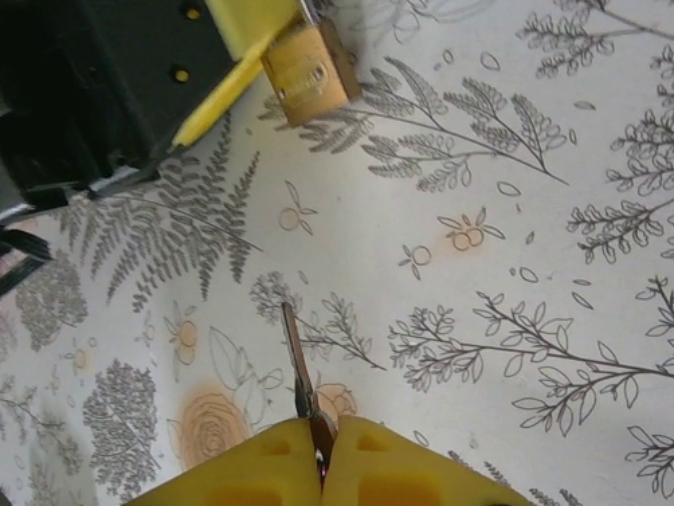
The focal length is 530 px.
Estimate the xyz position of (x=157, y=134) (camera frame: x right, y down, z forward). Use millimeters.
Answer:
(-49, -33, 142)

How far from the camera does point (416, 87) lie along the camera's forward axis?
0.161 meters

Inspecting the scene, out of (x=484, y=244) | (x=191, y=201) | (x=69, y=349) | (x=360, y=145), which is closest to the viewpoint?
(x=484, y=244)

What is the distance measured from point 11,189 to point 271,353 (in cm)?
9.8

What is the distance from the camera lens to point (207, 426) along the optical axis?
7.85 inches

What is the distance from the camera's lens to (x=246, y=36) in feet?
0.472

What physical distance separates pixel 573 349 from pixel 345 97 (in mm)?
95

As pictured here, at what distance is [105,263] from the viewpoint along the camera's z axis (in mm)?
245

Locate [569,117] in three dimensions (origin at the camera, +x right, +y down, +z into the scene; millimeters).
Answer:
(59, -35, 136)

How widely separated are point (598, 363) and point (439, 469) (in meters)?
0.074

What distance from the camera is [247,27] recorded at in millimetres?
145

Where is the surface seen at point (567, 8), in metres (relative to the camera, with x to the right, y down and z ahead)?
(0.060, -0.064, 0.138)

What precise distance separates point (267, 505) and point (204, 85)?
11.2 cm

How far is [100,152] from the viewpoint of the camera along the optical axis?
0.148 meters

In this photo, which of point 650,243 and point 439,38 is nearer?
point 650,243

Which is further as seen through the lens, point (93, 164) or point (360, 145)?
point (360, 145)

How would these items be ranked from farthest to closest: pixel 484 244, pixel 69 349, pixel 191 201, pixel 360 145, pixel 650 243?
pixel 69 349
pixel 191 201
pixel 360 145
pixel 484 244
pixel 650 243

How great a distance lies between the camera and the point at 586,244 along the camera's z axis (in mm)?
131

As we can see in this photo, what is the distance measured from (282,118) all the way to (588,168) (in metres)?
0.104

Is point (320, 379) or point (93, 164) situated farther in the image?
point (320, 379)

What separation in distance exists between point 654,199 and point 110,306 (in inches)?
8.57

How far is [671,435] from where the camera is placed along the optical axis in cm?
11.9

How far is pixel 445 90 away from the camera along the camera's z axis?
0.510 feet
